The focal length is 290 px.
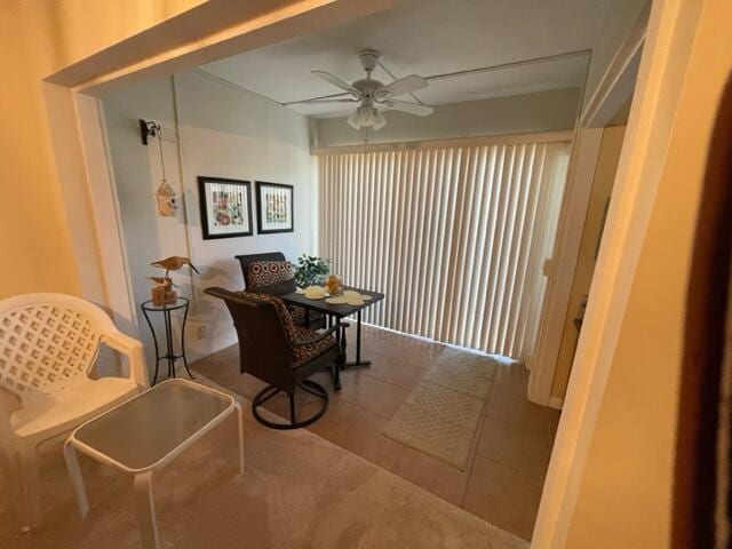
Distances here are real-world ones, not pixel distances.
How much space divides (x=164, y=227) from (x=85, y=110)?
0.96 metres

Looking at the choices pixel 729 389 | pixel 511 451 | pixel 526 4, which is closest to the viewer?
pixel 729 389

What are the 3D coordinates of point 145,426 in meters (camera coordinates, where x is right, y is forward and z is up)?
(-1.08, 1.41, -0.74)

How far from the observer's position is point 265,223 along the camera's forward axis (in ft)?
10.9

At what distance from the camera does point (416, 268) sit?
3439 mm

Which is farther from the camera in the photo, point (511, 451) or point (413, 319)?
point (413, 319)

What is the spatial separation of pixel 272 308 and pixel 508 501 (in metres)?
1.68

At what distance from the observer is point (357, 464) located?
1735 millimetres

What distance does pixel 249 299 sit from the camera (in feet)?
5.37

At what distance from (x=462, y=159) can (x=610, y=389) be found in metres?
2.92

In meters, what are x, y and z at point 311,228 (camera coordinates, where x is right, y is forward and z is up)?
(-0.77, 4.07, 0.66)

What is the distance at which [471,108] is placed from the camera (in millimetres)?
2906

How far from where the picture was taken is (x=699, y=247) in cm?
29

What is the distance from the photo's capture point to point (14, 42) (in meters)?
1.53

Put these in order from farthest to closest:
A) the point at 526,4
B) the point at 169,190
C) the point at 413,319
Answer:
the point at 413,319 > the point at 169,190 > the point at 526,4

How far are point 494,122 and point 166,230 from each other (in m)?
3.22

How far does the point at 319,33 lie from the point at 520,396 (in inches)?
123

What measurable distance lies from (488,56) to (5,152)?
304 cm

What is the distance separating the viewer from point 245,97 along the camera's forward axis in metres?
2.92

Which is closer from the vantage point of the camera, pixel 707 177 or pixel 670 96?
pixel 707 177

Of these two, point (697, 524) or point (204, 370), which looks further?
point (204, 370)

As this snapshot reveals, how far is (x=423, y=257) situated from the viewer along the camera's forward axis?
338 cm

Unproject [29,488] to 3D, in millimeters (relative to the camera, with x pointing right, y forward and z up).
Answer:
(-1507, 1284, -960)
